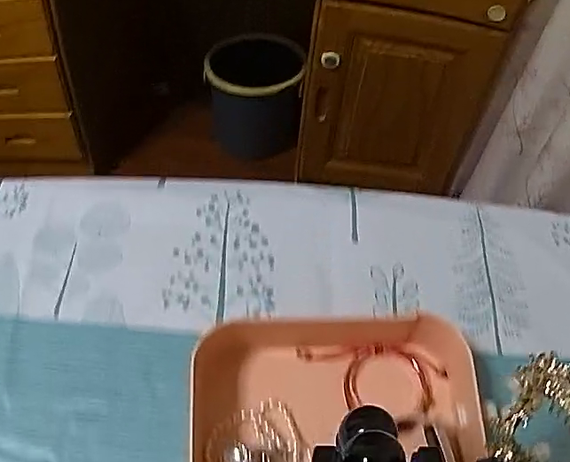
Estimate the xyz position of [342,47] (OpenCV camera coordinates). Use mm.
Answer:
(94, -333, 943)

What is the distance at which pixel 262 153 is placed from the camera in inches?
51.90

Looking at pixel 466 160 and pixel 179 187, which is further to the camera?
pixel 466 160

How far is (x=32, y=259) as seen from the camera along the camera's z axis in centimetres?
41.5

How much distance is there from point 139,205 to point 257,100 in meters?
0.782

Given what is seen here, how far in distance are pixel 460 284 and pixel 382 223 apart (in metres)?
0.081

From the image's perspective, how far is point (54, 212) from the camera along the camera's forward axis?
1.453 ft

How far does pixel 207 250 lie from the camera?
425mm

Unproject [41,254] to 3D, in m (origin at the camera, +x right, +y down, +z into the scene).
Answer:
(-0.201, 0.012, 0.418)

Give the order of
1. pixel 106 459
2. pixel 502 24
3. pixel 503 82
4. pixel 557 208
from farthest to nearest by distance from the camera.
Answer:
pixel 503 82 → pixel 502 24 → pixel 557 208 → pixel 106 459

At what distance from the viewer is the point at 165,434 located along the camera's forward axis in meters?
0.339

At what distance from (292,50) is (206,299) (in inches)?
39.80

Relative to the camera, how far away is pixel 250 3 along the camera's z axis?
4.203 feet

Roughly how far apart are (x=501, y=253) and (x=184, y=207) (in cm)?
26.6

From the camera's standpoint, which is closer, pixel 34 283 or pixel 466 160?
pixel 34 283

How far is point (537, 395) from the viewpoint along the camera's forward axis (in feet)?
0.669

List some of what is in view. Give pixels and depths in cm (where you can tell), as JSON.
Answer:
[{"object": "gold bracelet", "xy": [552, 436]}, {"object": "black bead bracelet", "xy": [372, 458]}, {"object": "bin", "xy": [253, 96], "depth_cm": 117.1}, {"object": "tree-print tablecloth", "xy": [282, 250], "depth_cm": 42.6}, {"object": "pink tray", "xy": [229, 365], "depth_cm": 36.1}, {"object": "red cord bracelet", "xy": [384, 370]}]

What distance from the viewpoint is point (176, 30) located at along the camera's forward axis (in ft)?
4.496
